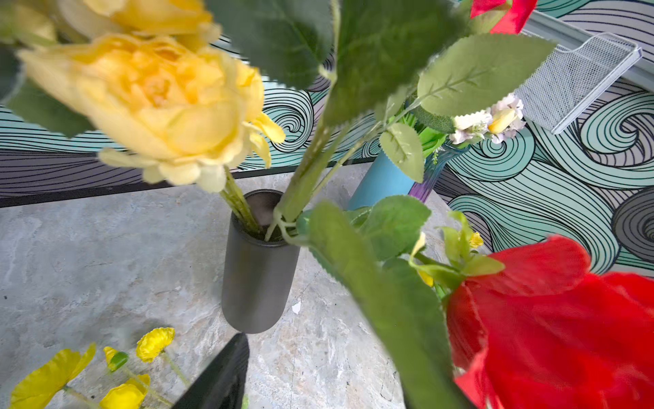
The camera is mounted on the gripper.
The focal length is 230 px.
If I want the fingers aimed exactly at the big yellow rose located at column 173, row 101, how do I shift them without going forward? 0.049 meters to the left, 0.084 meters up
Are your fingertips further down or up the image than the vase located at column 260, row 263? down
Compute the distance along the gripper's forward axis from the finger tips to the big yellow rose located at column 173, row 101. 0.019 meters
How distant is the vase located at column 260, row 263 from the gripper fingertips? 0.137 meters
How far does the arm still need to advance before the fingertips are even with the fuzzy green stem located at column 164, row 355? 0.126 meters
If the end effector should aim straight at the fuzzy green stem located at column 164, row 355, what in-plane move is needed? 0.209 meters to the left, 0.210 meters down
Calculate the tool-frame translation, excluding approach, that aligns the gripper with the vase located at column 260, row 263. 0.060 meters to the left, 0.054 meters down
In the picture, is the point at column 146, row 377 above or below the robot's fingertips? below
